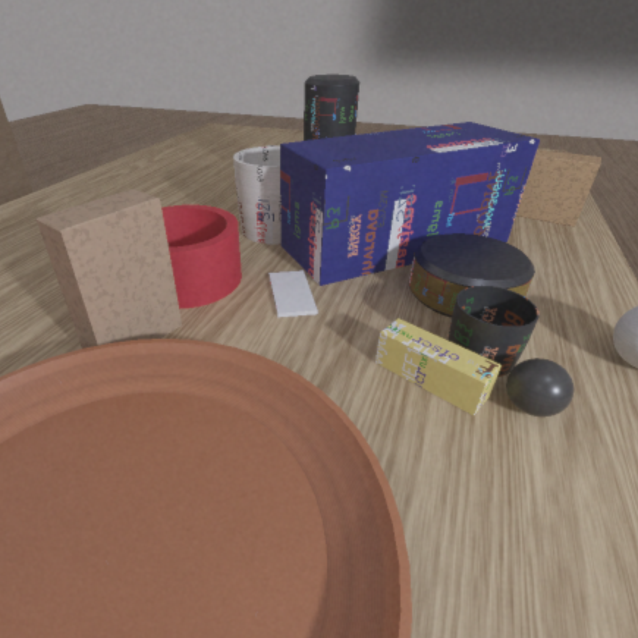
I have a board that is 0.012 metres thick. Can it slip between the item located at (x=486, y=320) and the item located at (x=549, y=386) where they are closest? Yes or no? no
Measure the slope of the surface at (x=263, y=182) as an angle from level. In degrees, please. 89°
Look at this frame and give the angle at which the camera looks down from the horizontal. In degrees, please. 35°
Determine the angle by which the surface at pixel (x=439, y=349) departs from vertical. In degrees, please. 89°
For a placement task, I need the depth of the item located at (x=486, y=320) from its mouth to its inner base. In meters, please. 0.037 metres
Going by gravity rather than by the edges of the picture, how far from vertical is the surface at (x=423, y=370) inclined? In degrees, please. 0°
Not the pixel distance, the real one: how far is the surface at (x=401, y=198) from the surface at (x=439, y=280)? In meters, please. 0.078 metres
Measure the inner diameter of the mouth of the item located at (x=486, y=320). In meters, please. 0.044 metres
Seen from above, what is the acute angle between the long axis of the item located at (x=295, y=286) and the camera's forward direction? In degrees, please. 13°
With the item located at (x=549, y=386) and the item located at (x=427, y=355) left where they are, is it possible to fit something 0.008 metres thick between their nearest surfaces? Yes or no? no
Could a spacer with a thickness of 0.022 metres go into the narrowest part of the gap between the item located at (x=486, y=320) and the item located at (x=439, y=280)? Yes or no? no
